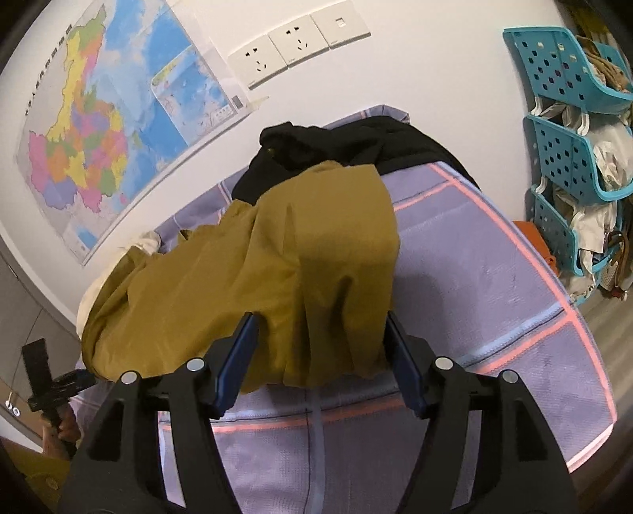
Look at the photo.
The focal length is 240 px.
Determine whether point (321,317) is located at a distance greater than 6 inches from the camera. No.
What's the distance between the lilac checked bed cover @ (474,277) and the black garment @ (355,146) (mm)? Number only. 213
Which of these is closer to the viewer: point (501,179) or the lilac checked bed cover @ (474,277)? lilac checked bed cover @ (474,277)
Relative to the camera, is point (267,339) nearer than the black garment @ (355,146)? Yes.
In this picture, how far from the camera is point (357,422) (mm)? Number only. 102
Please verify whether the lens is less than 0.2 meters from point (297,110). No.
